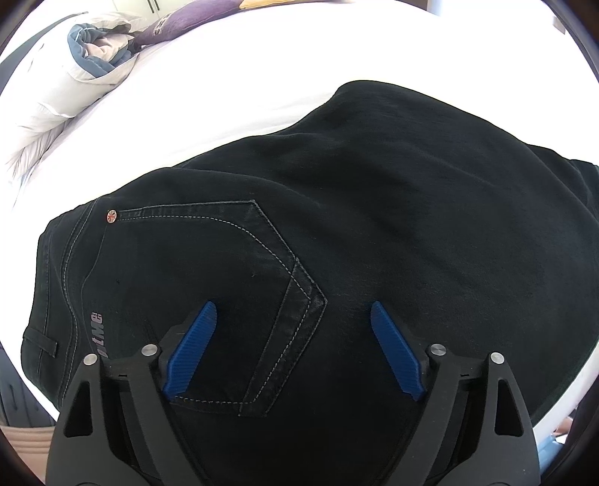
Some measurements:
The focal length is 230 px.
Give the range difference of the white bed near (x=231, y=101) relative to point (x=309, y=354). Roughly is fine. Answer: 16 cm.
Who's closer to the camera, point (x=270, y=143) or point (x=214, y=424)? Answer: Point (x=214, y=424).
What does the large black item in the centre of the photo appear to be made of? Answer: Fabric, possibly denim
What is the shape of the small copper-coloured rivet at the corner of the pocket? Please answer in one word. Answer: Round
Quick one: depth of point (x=347, y=328)? Roughly is fine. Answer: 11 cm.
Could you tell me how far apart point (x=299, y=368) and the white bed near (x=231, y=101) really are? Roughly is fine. Answer: 33 cm.
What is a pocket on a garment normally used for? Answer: Holding small personal items
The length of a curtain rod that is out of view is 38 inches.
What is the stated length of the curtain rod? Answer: The stated length of the curtain rod is 38 inches.
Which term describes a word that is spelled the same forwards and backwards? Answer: A palindrome
